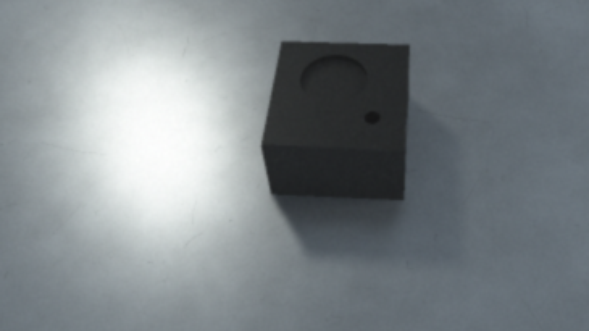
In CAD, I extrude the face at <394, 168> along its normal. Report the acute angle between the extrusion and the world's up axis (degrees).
90 deg.

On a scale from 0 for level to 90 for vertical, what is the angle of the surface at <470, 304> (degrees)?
0 deg.

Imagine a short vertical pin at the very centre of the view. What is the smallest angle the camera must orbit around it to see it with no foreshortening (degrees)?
53 deg.

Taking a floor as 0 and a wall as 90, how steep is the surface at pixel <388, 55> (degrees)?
0 deg.

